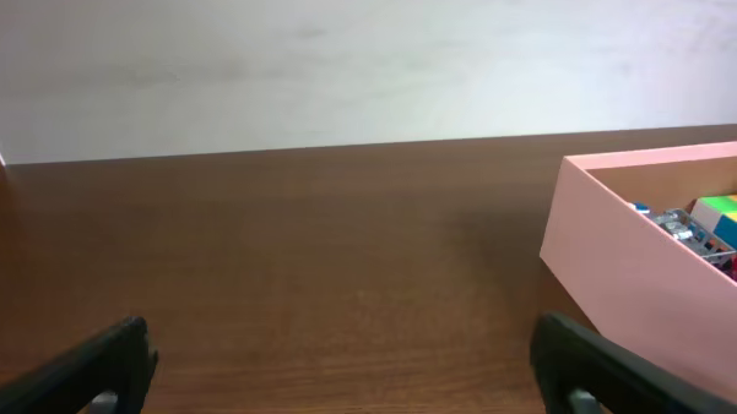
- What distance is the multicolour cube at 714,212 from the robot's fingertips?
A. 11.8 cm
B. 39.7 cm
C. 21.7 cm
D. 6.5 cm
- B.
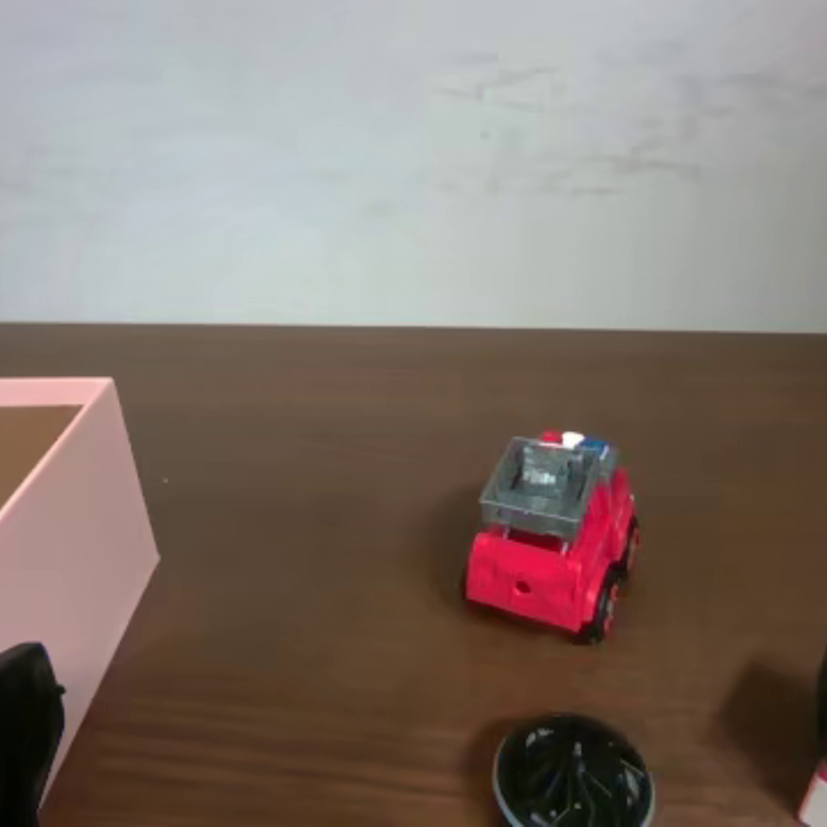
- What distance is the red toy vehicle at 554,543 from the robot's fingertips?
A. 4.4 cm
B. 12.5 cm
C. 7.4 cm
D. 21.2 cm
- D.
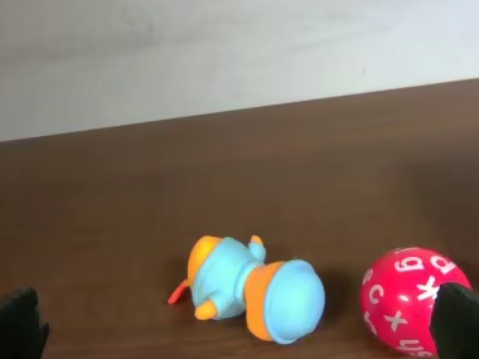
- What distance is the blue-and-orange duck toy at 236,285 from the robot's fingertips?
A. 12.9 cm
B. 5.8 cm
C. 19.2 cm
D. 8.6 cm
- C.
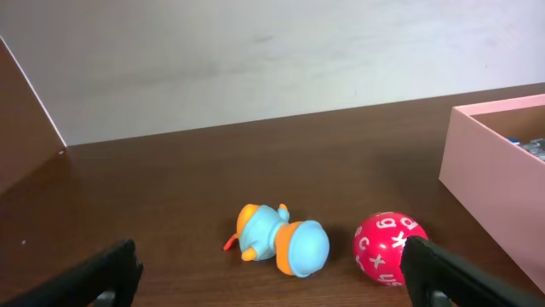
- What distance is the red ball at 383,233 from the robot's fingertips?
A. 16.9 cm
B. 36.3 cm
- A.
